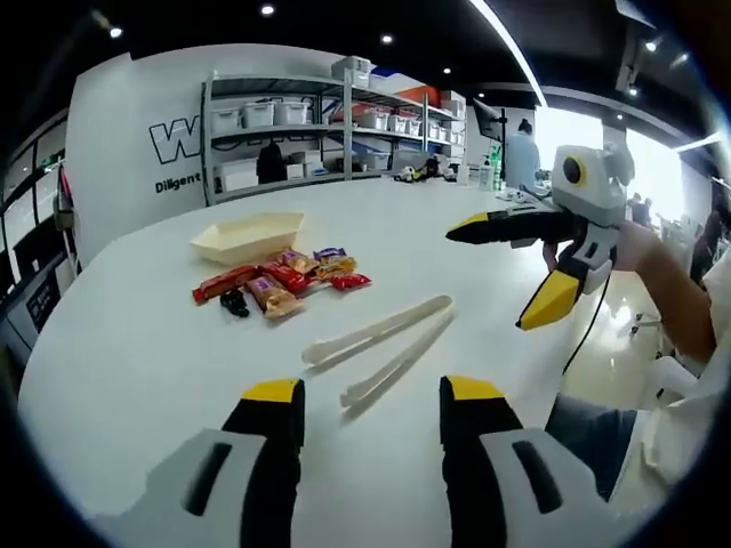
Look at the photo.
The spot at 454,348 has a depth from the camera of 173 millimetres.
From the lens, the spot at 352,200 is about 738 millimetres away.
From where the picture was taken, the spot at 283,329 is about 194 millimetres away.
